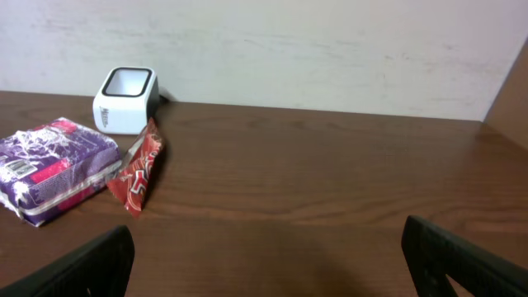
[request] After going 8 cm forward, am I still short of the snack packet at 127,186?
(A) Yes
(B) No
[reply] A
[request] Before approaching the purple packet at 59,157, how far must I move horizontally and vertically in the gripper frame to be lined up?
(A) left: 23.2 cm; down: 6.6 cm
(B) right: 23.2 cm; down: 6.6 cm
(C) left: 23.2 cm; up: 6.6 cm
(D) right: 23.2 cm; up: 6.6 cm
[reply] A
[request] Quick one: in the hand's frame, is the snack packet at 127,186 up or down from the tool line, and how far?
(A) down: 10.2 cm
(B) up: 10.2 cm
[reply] A
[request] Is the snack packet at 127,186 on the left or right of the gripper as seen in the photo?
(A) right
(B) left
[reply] B
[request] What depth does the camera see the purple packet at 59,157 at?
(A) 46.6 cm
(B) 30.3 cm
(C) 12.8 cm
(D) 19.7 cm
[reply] B
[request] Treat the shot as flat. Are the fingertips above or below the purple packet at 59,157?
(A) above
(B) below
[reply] B
